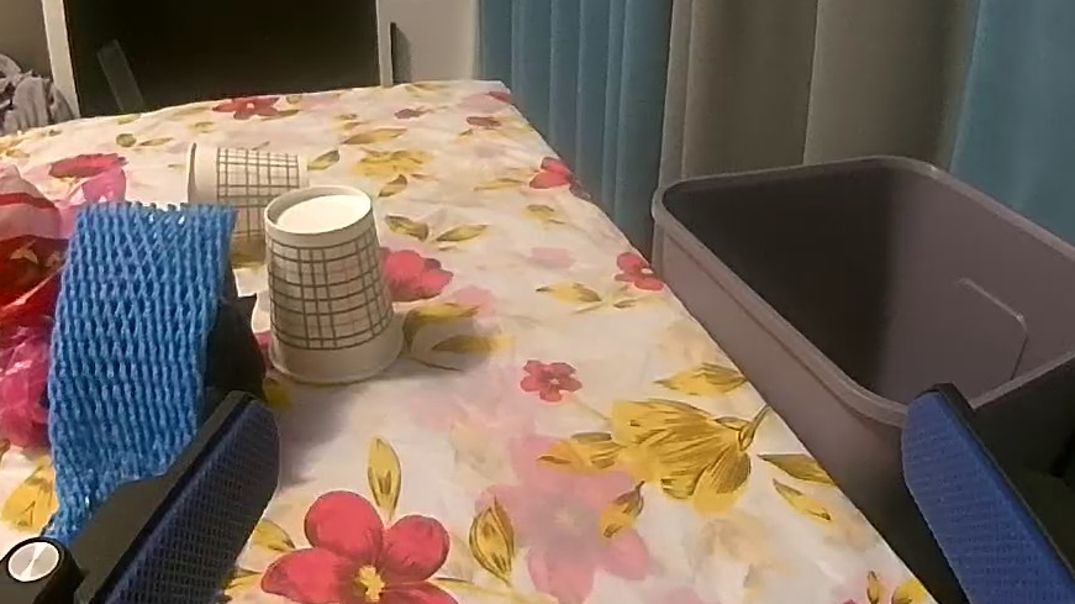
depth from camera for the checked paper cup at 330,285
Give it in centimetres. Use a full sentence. From the viewpoint of this photo, the checked paper cup at 330,285 is 32.2 centimetres away.
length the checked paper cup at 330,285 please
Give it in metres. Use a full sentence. Taking its longest dimension, the checked paper cup at 330,285 measures about 0.094 metres.
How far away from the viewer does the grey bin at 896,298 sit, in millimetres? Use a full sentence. The range from the camera to the grey bin at 896,298 is 526 millimetres.
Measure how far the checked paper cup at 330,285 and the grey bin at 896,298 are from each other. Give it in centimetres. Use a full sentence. The distance from the checked paper cup at 330,285 to the grey bin at 896,298 is 39.8 centimetres.
